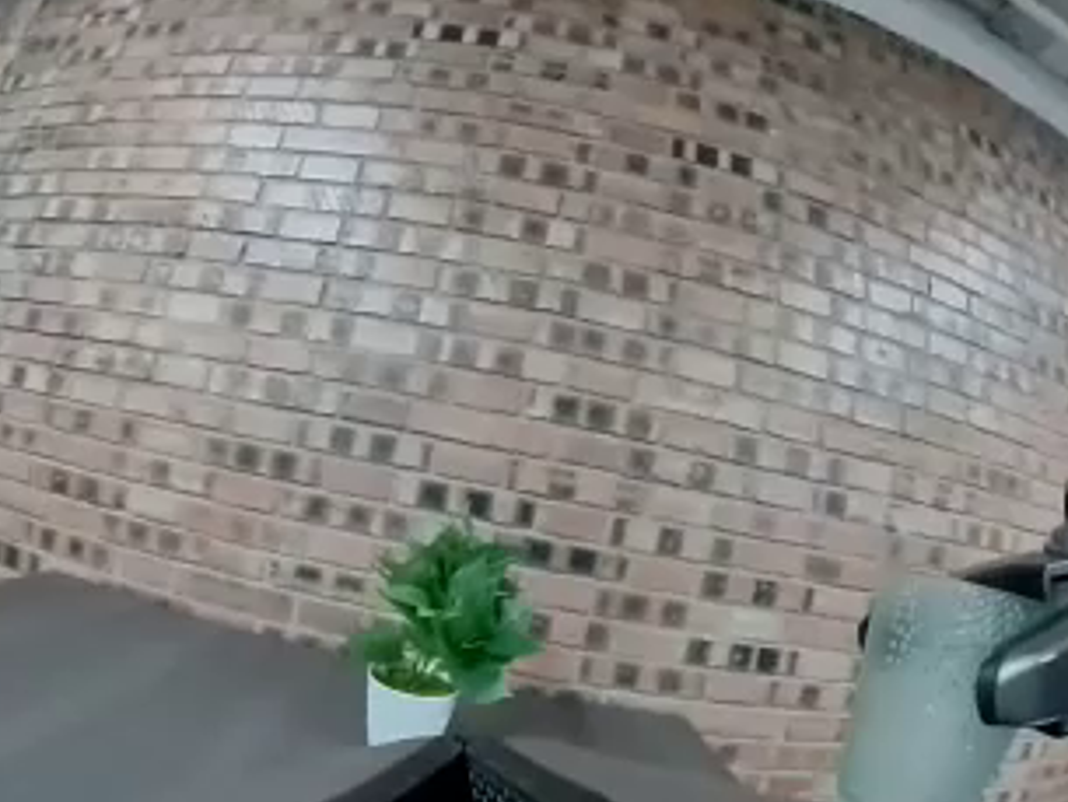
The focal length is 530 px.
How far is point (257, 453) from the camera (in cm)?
86.3
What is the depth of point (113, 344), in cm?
87.2
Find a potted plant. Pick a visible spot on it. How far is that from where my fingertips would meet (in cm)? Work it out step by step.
Where the fingertips would meet: pixel (510, 705), depth ~ 11.0 cm
Potted plant: pixel (449, 642), depth ~ 52.3 cm
Ahead = object depth - fingertip depth = 52.3 - 11.0 = 41.3 cm
Right of the fingertips ~ -3.3 cm
Down from the fingertips ~ 13.1 cm
Straight-line distance = sqrt(ahead**2 + right**2 + down**2) = sqrt(41.3**2 + (-3.3)**2 + 13.1**2) = 43.5 cm
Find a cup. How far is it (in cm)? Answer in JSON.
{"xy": [922, 747], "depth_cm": 13.0}
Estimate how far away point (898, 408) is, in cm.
85.6
